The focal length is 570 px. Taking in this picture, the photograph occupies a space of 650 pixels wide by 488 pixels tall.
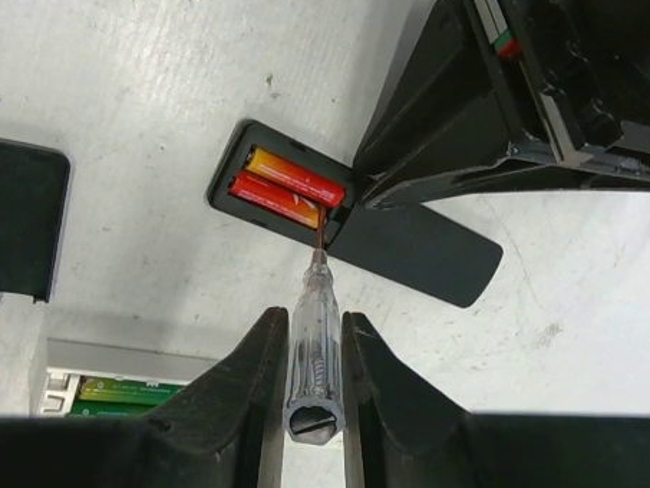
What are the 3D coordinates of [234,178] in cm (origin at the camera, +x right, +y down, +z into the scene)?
(-3.4, -2.5, 21.5)

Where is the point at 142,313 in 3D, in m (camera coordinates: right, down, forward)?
(-0.075, 0.028, 0.230)

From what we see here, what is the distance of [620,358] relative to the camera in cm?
39.0

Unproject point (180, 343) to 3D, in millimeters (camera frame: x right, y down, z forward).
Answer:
(-62, 43, 242)

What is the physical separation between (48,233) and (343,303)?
0.133 m

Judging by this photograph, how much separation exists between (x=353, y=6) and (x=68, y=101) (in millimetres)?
112

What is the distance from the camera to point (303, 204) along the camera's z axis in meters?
0.230

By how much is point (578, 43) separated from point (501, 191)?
0.066 metres

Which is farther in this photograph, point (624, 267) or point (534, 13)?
point (624, 267)

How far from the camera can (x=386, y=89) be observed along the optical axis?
0.240m

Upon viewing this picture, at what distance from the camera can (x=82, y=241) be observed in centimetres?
21.0

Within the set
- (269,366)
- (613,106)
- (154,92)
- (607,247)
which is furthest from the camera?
(607,247)

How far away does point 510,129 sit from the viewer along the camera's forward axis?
16.8cm

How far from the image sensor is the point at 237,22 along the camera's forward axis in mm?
205

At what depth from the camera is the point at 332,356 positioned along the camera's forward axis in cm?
12.9

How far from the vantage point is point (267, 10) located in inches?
8.20

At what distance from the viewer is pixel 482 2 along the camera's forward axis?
182 millimetres

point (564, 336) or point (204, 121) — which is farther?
point (564, 336)

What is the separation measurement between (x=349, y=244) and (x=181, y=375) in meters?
0.089

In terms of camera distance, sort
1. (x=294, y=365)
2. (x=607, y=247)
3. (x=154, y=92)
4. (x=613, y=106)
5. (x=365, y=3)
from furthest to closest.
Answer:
(x=607, y=247), (x=365, y=3), (x=154, y=92), (x=613, y=106), (x=294, y=365)

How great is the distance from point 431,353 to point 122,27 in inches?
8.61

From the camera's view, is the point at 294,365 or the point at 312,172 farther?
the point at 312,172

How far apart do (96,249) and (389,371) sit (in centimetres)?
15.0
